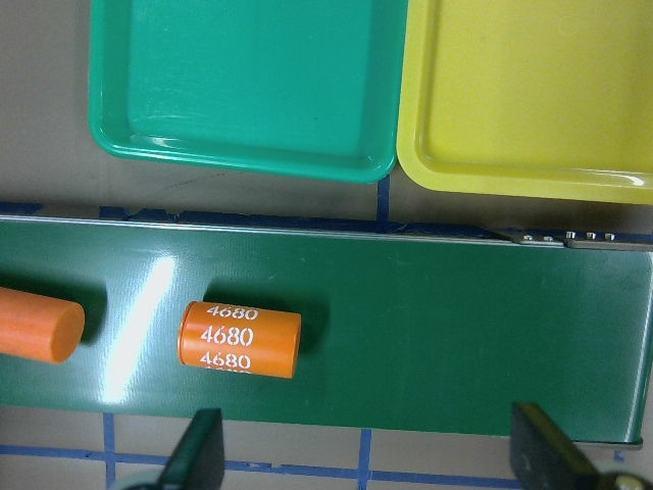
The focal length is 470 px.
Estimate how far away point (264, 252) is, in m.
0.344
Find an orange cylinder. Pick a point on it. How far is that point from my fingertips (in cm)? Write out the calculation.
Where the fingertips would meet: pixel (363, 416), depth ≈ 16.0 cm
Orange cylinder: pixel (225, 337), depth ≈ 32.3 cm
Ahead = object depth - fingertip depth = 32.3 - 16.0 = 16.3 cm
Right of the fingertips ≈ -8.1 cm
Down from the fingertips ≈ 0.5 cm
Straight-line distance = √(ahead² + right² + down²) = √(16.3² + (-8.1)² + 0.5²) = 18.2 cm
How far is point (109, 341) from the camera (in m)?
0.360
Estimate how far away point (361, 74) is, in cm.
38.7
